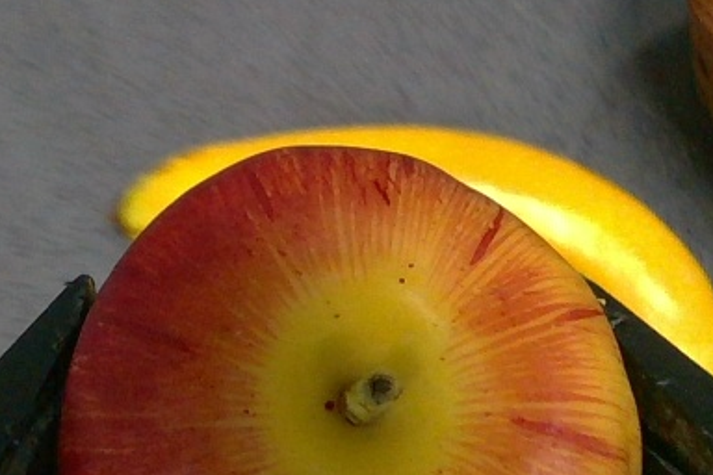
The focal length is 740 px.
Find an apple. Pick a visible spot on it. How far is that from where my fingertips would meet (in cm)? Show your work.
Where the fingertips would meet: pixel (313, 289), depth ≈ 10.2 cm
Apple: pixel (337, 364), depth ≈ 7.2 cm
Forward = object depth − fingertip depth = 7.2 − 10.2 = -3.0 cm
Right of the fingertips ≈ 0.0 cm
Down from the fingertips ≈ 0.1 cm
Distance = √(forward² + right² + down²) = √((-3.0)² + 0.0² + 0.1²) = 3.0 cm
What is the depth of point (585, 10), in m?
0.323
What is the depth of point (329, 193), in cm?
8.0
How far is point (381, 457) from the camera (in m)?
0.067
